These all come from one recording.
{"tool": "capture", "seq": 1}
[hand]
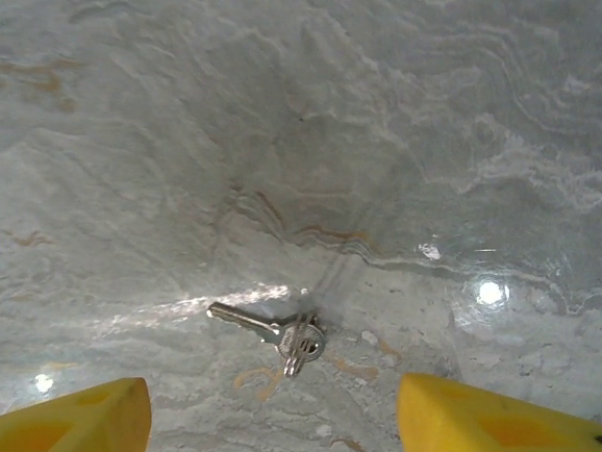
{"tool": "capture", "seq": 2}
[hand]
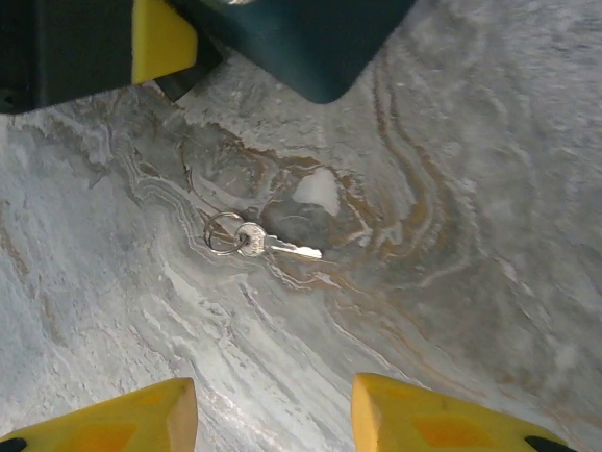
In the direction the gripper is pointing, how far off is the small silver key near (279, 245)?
8.9cm

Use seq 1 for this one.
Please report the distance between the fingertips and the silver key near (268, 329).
4.1cm

